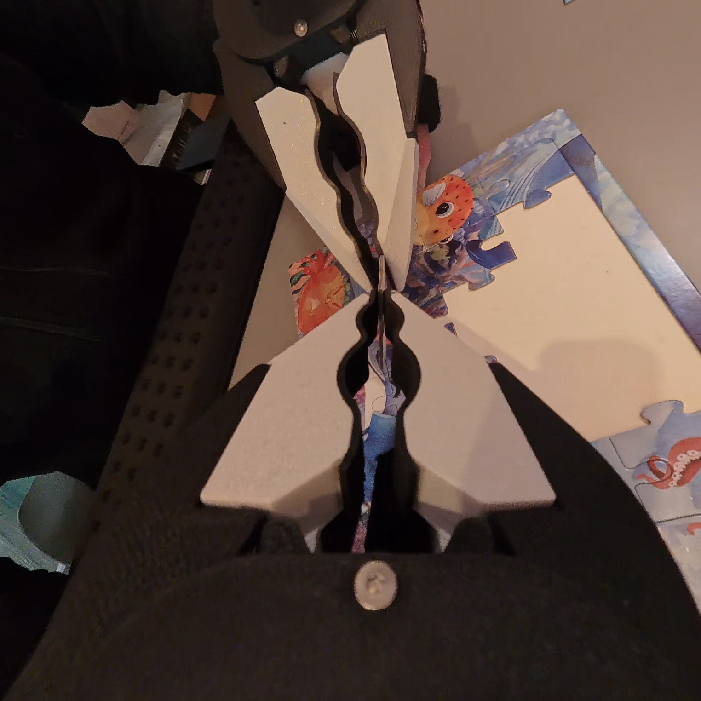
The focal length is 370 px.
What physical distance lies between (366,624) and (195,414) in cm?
26.6

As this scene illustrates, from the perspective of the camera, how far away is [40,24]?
29.1 centimetres

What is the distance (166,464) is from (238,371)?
9.09 inches

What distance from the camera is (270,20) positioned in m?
0.148

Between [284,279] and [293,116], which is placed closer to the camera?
[293,116]

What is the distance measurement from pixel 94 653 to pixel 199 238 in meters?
0.344

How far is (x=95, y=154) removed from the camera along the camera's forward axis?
0.331 m

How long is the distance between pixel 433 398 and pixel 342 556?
4.0cm

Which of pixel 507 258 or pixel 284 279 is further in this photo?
pixel 284 279

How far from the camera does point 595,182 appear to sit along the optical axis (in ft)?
0.613

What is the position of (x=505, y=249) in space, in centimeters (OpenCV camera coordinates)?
(9.1, -5.9, 20.5)

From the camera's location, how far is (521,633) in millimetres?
46

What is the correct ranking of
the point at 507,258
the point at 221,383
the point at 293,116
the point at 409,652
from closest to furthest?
1. the point at 409,652
2. the point at 293,116
3. the point at 507,258
4. the point at 221,383

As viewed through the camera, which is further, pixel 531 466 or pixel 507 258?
pixel 507 258

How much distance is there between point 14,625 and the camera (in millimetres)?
254

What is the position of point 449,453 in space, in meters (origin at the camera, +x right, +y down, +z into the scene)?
(0.020, 0.020, 0.072)

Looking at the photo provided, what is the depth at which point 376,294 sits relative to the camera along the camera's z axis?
0.134m

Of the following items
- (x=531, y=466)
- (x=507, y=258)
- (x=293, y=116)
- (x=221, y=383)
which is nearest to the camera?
(x=531, y=466)

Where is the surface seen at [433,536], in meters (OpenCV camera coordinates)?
(0.042, 0.091, 0.187)

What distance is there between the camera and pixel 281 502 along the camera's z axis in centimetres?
6.6

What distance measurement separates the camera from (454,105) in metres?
0.255

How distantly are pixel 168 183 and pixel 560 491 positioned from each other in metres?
0.446

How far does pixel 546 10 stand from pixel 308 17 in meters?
0.205
